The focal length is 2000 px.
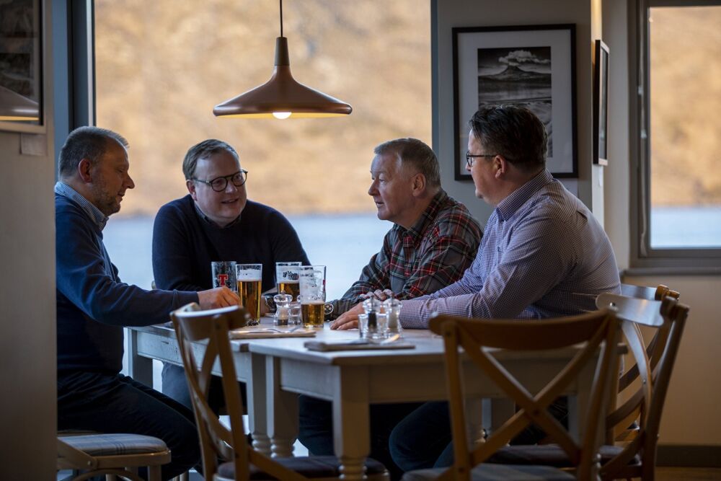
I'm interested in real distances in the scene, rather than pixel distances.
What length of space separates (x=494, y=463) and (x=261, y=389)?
71 cm

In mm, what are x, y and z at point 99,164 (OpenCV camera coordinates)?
(-892, -258, 6832)

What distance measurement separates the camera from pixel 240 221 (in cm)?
763

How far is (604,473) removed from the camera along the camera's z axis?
5070 mm

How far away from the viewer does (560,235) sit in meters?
5.60

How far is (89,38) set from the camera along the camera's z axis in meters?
9.21

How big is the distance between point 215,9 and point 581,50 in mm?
1784

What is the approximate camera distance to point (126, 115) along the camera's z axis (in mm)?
9266

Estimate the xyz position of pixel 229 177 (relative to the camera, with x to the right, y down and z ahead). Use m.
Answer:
(-0.48, -0.23, 7.31)

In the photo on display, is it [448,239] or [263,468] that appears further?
[448,239]

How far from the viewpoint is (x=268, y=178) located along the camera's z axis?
913 cm

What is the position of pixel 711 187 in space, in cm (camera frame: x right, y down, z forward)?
(174, -26, 995)

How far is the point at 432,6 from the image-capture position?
8891 millimetres

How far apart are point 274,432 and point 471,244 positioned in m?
1.89

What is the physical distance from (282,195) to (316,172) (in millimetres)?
188

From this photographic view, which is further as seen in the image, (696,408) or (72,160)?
(696,408)

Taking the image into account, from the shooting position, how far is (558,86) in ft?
27.7

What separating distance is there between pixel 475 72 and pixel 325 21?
3.01ft

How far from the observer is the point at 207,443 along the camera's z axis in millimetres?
4945

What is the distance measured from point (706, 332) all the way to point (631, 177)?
3.00 ft

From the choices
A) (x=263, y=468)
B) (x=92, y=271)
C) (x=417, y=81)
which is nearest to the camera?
(x=263, y=468)

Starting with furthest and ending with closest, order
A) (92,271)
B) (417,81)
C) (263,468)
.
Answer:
1. (417,81)
2. (92,271)
3. (263,468)

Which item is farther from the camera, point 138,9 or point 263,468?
point 138,9
